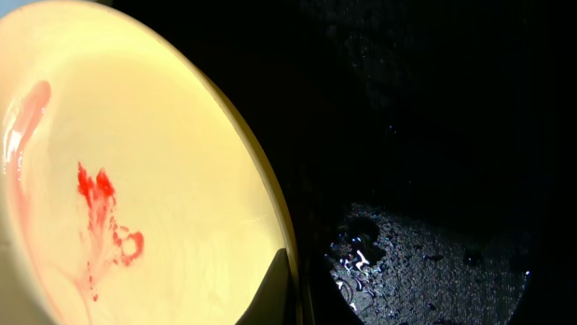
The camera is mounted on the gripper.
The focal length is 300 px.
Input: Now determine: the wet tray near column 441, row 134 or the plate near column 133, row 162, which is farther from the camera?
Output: plate
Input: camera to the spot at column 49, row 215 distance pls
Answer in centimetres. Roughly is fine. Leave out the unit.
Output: 18
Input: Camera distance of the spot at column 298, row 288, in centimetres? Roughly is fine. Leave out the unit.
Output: 7
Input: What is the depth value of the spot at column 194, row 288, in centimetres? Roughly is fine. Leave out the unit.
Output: 14
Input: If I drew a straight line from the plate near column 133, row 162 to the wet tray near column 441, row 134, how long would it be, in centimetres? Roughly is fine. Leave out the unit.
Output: 13
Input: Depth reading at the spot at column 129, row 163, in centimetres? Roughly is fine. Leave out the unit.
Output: 15
